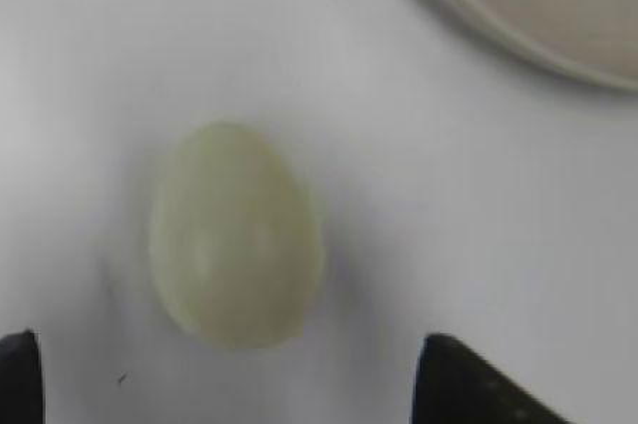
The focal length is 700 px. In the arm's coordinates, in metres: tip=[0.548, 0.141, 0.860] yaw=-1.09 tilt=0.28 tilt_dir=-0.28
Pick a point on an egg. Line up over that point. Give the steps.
Egg: at (235, 281)
Going straight down, the gripper lands at: (164, 266)
Gap right in the picture ≈ 0.013 m
Gap up in the picture ≈ 0.006 m (measured parallel to the ground, though from here the point appears below the landing spot)
Picture right, in the arm's axes = (cos(yaw), sin(yaw)) = (cos(-1.09), sin(-1.09)) = (0.462, -0.887)
Picture up, in the arm's axes = (-sin(yaw), cos(yaw)) = (0.887, 0.462)
Move = gap right × picture right + gap up × picture up = 0.013 × (0.462, -0.887) + 0.006 × (0.887, 0.462) = (0.011, -0.009) m
Target = tip + move = (0.548, 0.141) + (0.011, -0.009) = (0.559, 0.132) m
Distance to move = √(0.011² + (-0.009)²) = 0.014 m
Already lined up (within 0.02 m)? 0.014 < 0.02, so yes
